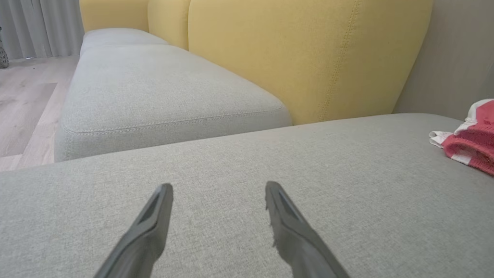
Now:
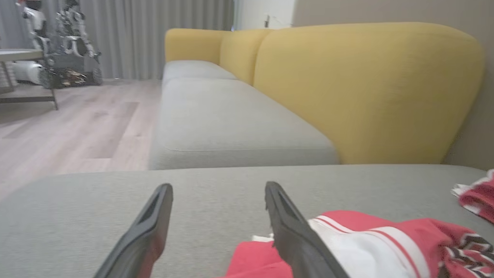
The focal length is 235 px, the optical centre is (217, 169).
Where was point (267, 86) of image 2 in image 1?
[203, 49]
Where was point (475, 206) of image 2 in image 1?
[464, 155]
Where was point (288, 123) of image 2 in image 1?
[231, 85]
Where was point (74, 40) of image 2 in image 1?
out of view
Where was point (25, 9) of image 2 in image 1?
out of view
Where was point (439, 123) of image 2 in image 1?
[392, 68]
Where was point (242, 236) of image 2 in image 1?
[175, 266]
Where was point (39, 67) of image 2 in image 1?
out of view
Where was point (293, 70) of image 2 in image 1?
[230, 25]
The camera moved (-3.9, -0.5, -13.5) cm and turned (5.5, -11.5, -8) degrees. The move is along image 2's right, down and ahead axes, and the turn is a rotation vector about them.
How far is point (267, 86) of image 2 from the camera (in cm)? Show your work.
Match in image 1: (203, 49)
Lens distortion: small
Corrected for the turn = (203, 49) rotated by (-5.5, 11.5, 8) degrees = (265, 77)
Shift in y = 77 - 86 = -9 px, too small to triangulate
Depth by eye ~ 136.2 cm
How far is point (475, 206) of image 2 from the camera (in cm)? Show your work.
Match in image 1: (464, 155)
Lens distortion: too large to triangulate
Depth by eye ~ 35.8 cm
